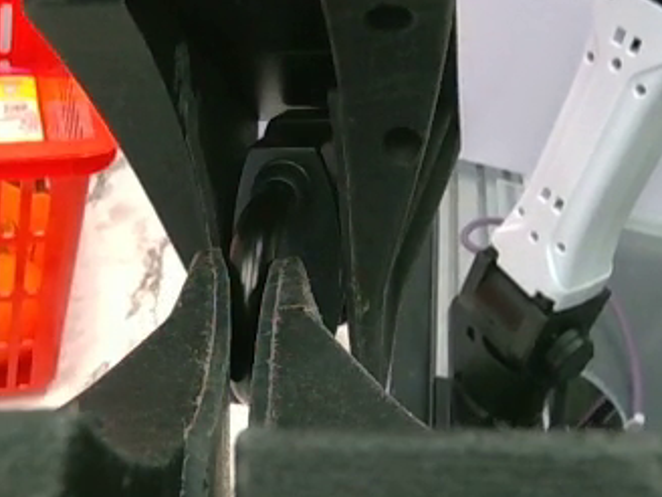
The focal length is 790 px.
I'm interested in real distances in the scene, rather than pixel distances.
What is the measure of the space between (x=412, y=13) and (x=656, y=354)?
25.46 inches

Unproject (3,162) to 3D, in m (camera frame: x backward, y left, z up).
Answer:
(-0.355, 0.151, 0.039)

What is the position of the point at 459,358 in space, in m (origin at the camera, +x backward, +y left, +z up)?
(-0.597, -0.094, -0.080)

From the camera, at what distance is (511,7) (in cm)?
72.5

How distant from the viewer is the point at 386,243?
164 mm

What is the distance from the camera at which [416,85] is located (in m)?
0.137

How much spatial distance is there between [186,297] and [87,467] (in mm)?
77

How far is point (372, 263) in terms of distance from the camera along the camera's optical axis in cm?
16.7

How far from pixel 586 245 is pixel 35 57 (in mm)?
447

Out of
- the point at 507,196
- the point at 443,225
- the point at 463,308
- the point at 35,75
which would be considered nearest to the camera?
the point at 463,308

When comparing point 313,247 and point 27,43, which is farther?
point 27,43

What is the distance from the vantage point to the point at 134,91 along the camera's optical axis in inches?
5.75

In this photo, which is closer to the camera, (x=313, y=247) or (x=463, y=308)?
(x=313, y=247)

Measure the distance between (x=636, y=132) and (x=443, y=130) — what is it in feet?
0.993

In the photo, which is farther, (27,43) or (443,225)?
(443,225)

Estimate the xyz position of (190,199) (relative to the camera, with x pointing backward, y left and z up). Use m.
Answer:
(-0.166, 0.030, 0.011)

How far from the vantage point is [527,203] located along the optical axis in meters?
0.490

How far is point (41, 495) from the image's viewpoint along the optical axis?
0.121 feet

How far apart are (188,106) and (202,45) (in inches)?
0.57

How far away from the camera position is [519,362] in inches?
21.08

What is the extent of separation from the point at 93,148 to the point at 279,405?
319mm

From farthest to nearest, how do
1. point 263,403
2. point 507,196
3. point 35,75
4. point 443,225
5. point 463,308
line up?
point 507,196 → point 443,225 → point 35,75 → point 463,308 → point 263,403

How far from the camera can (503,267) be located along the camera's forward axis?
51.6cm
